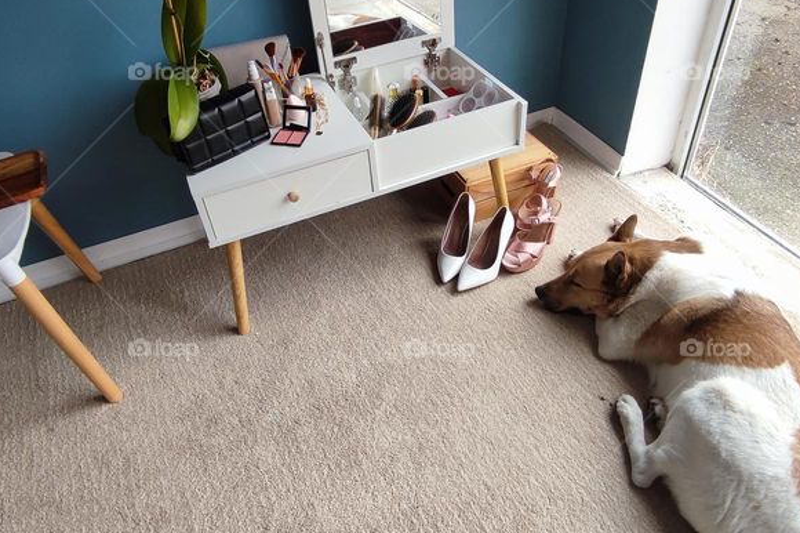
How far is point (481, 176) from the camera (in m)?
1.93
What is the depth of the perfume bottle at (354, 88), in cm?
171.5
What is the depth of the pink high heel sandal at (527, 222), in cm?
187.7
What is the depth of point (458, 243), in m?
1.82
